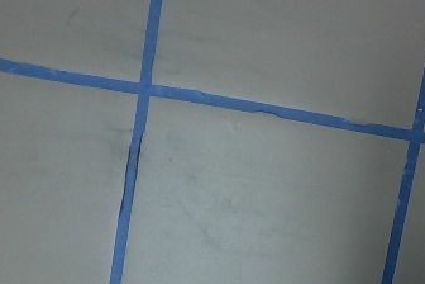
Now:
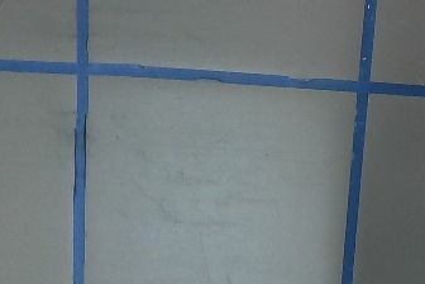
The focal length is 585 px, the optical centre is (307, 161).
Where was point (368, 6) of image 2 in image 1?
out of view
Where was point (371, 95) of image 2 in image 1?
[422, 145]
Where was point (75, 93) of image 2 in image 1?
[134, 112]
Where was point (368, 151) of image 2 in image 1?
[414, 199]
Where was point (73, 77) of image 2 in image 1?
[135, 97]
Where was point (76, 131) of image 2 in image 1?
[130, 149]
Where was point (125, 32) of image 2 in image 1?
[191, 58]
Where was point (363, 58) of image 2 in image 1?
[419, 109]
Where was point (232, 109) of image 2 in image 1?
[286, 144]
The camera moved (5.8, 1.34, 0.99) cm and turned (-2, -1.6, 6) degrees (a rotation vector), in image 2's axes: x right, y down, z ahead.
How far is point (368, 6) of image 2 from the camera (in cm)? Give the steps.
Same point in image 1: out of view, so can't triangulate
Estimated depth ≈ 48.9 cm
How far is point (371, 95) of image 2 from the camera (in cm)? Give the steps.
Same point in image 1: (422, 145)
Lens distortion: small
Corrected for the turn = (422, 145) rotated by (2, 1.6, -6) degrees = (436, 112)
Shift in x = 436 - 371 = 65 px
Pixels from centre = 436 - 307 = 129 px
Depth = (focal length · move right - pixels from centre · move ahead) / shift = (585 · 5.8 - 129 · 0.99) / 65 = (3393 - 127.71) / 65 = 3265.29 / 65 = 50.2 cm
